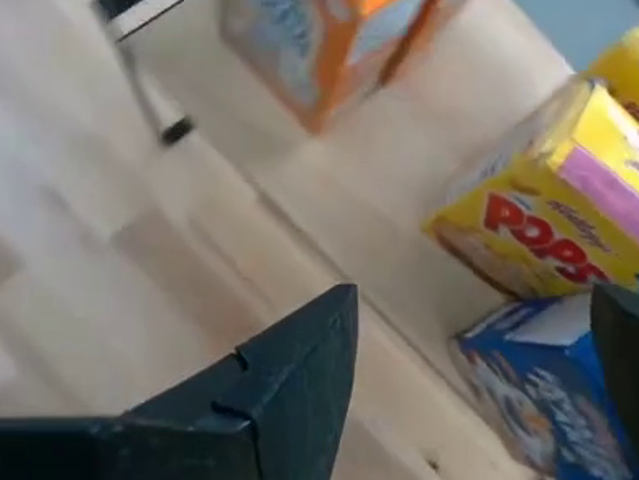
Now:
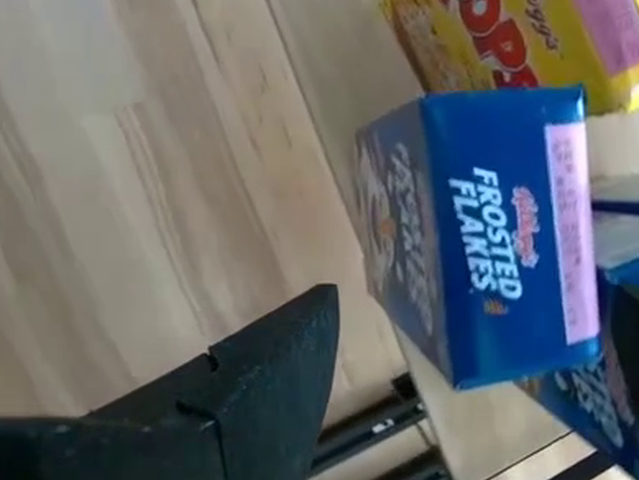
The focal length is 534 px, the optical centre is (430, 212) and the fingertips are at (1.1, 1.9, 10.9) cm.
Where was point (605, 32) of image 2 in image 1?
out of view
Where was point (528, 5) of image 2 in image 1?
[581, 232]
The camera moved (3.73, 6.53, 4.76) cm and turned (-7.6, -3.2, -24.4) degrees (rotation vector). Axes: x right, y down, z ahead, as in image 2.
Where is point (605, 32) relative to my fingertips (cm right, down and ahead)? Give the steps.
Same point in image 1: out of view, so can't triangulate
Estimated depth ≈ 13.2 cm
Right of the camera = (x - centre x) · depth / focal length = (605 - 430) · 13.2 / 534 = 4.3 cm
Down from the camera = (y - centre y) · depth / focal length = (32 - 212) · 13.2 / 534 = -4.4 cm
From the fingertips = (right, down, depth) - fingertips = (4.3, -4.4, 13.2) - (1.1, 1.9, 10.9) = (3.2, -6.3, 2.3) cm
Is that point where the fingertips would close? no
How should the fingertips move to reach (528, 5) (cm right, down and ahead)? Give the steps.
Same point in image 1: (581, 232)
Lens distortion: small
Without the rotation = (581, 232) rotated by (7.6, 3.2, 24.4) degrees = (605, 231)
Parallax in y = 231 - 5 = 226 px
Pixels from centre = 231 - 212 = 19 px
Depth = (focal length · move down - pixels from centre · move ahead) / parallax = (534 · 6.53 - 19 · 4.76) / 226 = (3487.02 - 90.44) / 226 = 3396.58 / 226 = 15.0 cm
Right of the camera = (x - centre x) · depth / focal length = (528 - 430) · 15.0 / 534 = 2.8 cm
Down from the camera = (y - centre y) · depth / focal length = (5 - 212) · 15.0 / 534 = -5.8 cm
From the fingertips = (right, down, depth) - fingertips = (2.8, -5.8, 15.0) - (1.1, 1.9, 10.9) = (1.7, -7.7, 4.1) cm
Is that point where the fingertips would close? no
